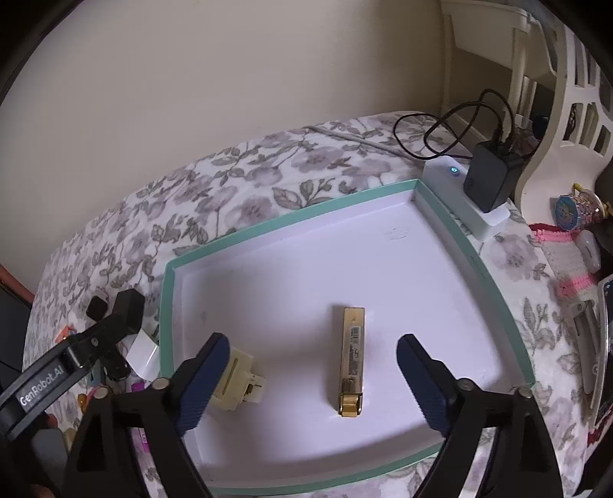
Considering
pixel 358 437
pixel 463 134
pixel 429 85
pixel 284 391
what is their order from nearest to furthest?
pixel 358 437 → pixel 284 391 → pixel 463 134 → pixel 429 85

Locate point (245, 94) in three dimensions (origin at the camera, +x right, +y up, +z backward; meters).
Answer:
(-0.119, 0.319, -0.330)

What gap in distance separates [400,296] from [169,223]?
0.331 m

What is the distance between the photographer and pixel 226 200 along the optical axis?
0.999 feet

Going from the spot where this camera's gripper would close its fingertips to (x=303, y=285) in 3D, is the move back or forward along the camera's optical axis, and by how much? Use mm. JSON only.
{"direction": "forward", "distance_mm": 86}

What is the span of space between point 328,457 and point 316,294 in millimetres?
140

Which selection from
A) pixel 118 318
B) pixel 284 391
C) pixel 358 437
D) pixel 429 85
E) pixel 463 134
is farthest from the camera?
pixel 429 85

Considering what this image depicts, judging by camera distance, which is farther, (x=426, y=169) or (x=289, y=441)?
(x=426, y=169)

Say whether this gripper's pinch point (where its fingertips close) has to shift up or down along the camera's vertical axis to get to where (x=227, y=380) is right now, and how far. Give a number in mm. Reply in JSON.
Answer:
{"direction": "down", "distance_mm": 48}

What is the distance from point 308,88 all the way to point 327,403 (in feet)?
1.556

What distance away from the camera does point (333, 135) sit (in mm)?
346

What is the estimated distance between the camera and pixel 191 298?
23.1 cm

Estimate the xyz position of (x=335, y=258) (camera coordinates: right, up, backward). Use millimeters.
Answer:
(24, 11, -223)

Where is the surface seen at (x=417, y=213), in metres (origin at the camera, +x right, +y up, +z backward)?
(0.115, 0.061, -0.233)

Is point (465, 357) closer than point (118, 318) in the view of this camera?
Yes

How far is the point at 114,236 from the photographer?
0.345 m

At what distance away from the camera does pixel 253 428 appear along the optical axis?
0.157 meters

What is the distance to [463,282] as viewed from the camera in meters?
0.186

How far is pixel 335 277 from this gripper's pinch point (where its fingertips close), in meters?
0.091

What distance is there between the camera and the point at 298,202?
0.898 ft

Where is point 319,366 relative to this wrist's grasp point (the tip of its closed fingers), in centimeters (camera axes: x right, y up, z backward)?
(0.6, -4.0, -4.7)

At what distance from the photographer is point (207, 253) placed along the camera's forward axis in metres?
0.233

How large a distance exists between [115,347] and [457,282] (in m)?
0.399

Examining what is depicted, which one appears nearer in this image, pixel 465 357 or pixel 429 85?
pixel 465 357

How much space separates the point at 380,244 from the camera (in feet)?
0.727

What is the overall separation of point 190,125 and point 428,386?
50.7 centimetres

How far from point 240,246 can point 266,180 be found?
0.403 ft
